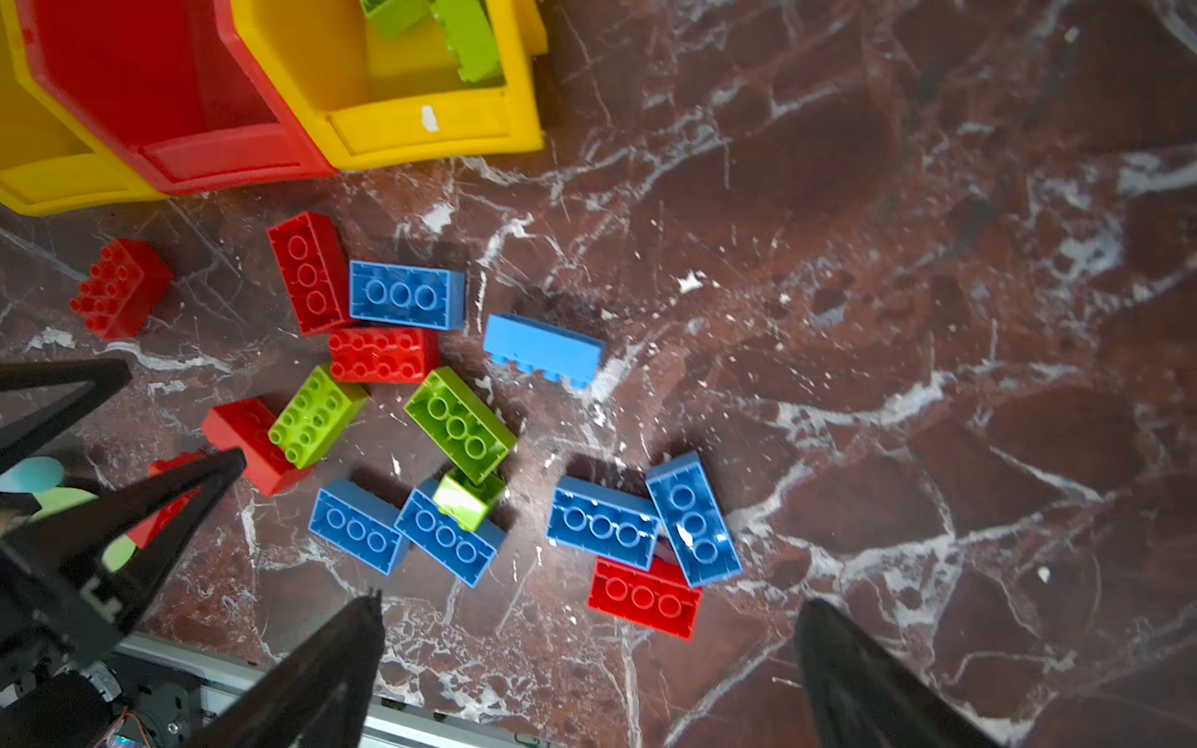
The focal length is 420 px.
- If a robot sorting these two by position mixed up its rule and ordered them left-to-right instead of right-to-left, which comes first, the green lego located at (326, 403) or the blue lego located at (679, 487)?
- The green lego
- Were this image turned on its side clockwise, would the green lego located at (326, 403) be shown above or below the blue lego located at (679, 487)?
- Above
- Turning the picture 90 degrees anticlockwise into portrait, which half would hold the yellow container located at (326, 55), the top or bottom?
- Bottom
